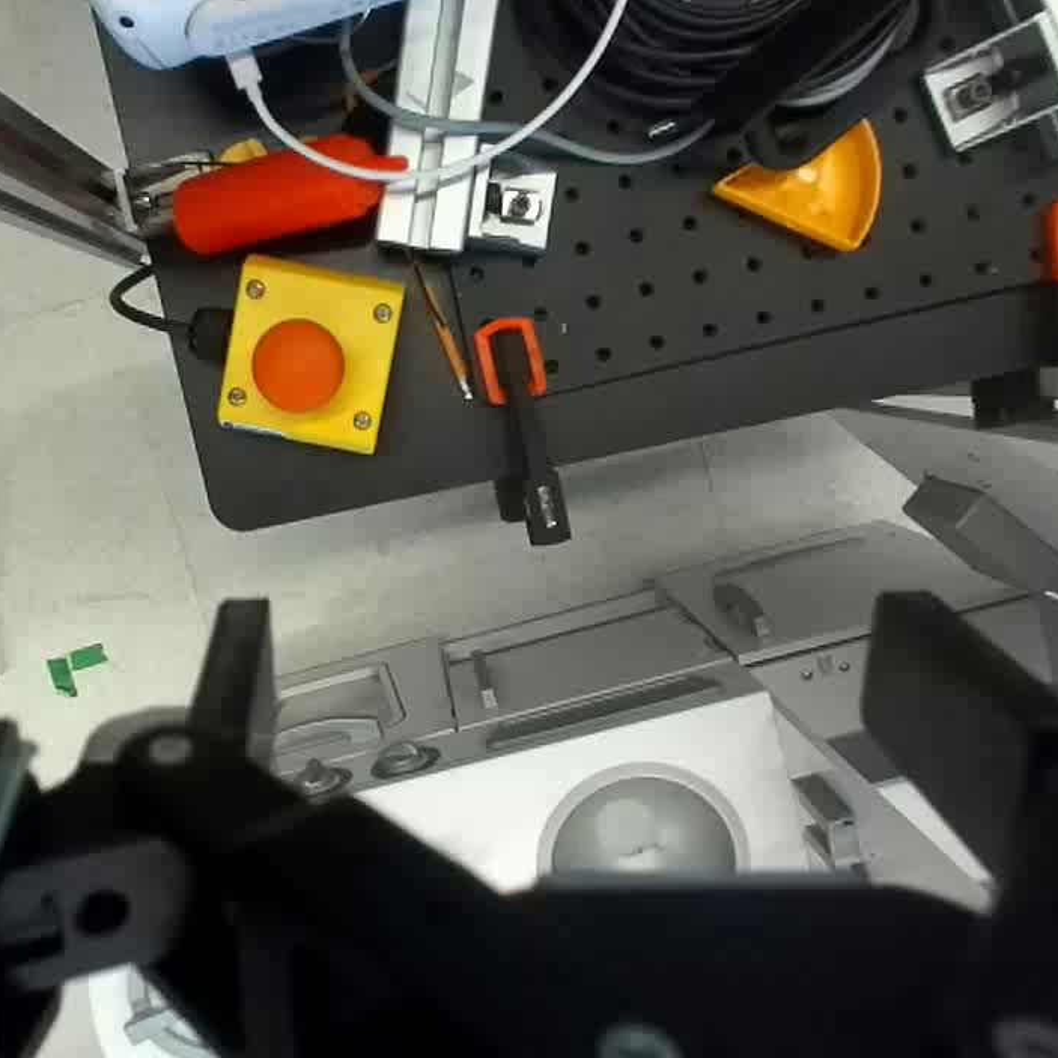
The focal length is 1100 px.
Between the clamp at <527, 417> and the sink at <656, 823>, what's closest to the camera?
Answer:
clamp
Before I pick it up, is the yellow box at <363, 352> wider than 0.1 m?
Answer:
No.
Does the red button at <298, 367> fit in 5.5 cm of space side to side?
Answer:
Yes.
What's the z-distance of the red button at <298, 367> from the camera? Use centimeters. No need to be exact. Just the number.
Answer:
46
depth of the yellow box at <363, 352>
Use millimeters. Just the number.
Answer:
490
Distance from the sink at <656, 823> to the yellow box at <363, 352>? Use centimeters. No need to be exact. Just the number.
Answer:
54
